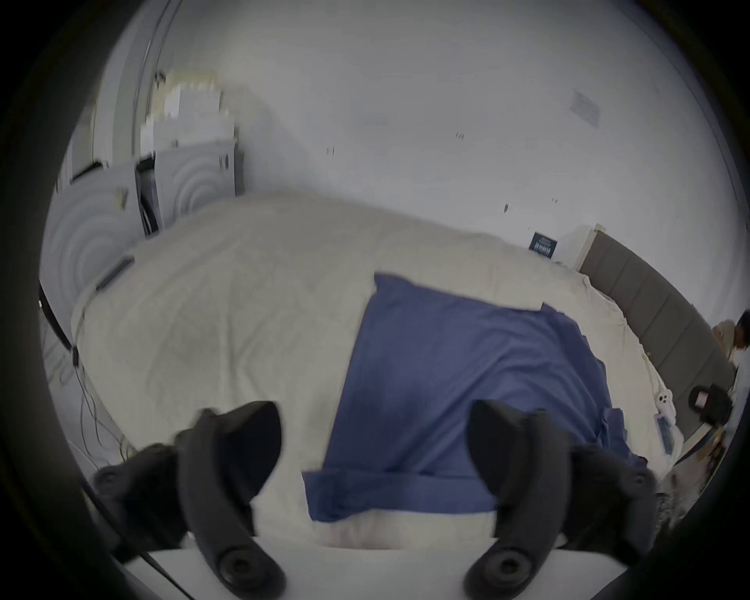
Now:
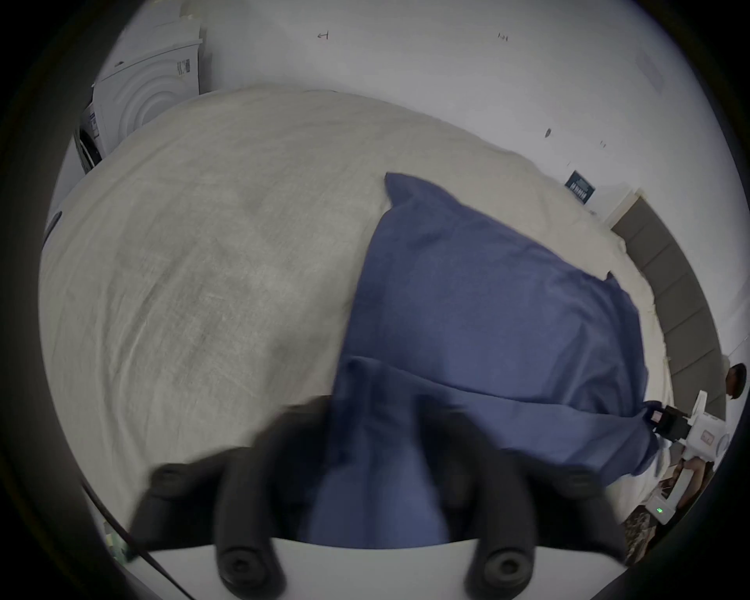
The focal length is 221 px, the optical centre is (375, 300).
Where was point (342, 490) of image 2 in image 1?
[355, 391]
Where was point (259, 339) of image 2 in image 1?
[322, 339]
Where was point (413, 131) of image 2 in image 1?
[395, 237]
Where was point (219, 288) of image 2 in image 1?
[302, 321]
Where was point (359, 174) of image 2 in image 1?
[361, 273]
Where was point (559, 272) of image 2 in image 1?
[483, 311]
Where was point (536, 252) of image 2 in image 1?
[469, 303]
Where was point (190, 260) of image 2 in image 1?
[284, 309]
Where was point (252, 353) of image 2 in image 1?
[319, 343]
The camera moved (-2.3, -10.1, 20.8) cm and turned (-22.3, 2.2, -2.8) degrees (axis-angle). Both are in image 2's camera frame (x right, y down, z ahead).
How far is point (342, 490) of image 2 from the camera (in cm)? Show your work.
Match in image 1: (355, 391)
Lens distortion: too large to triangulate
Estimated depth ≈ 9.3 cm
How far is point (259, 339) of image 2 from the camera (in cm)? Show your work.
Match in image 1: (322, 339)
Lens distortion: too large to triangulate
Estimated depth ≈ 12.8 cm
